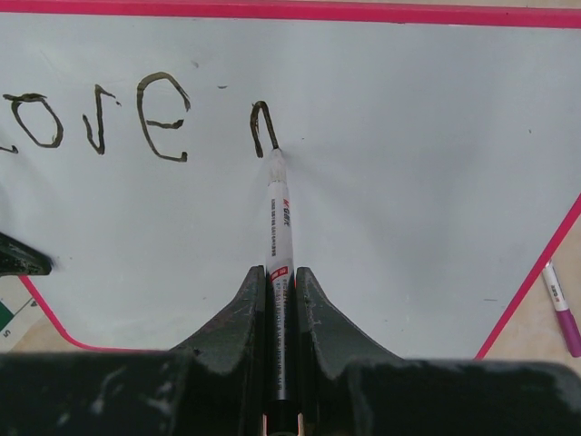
[request] What's the length of the vector from the spot at [313, 67] to the spot at [463, 254]? In inches, please. A rough figure will do.
[reply] 6
[request] I'd like to know the distance between the spot at [402, 256] and the spot at [60, 132]. In inches, please. A rough figure will do.
[reply] 8
[request] How far back from the lens is the spot at [60, 132]? In inches, please. A rough figure will do.
[reply] 8
[request] Can you tell how far the spot at [463, 254] is from the camera? In inches, please. A rough figure will do.
[reply] 9
